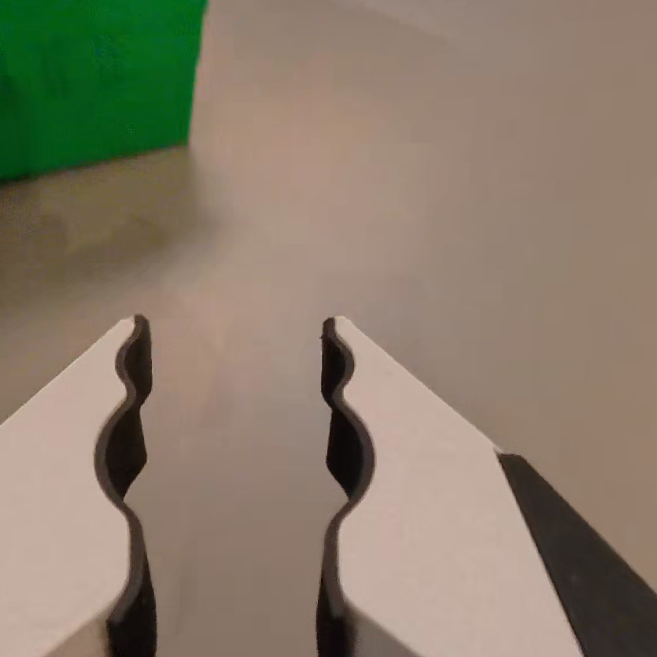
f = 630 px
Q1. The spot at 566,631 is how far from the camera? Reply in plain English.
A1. 70 millimeters from the camera.

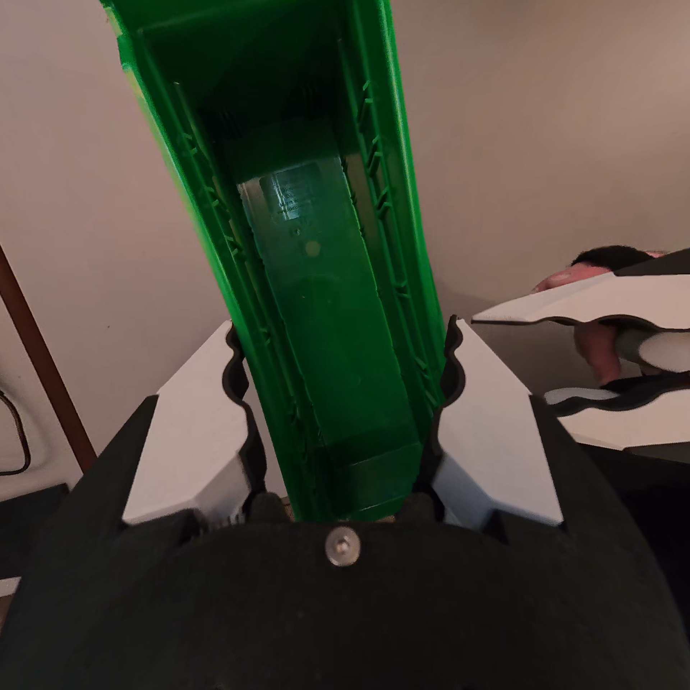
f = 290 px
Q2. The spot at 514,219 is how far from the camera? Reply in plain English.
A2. 309 millimeters from the camera.

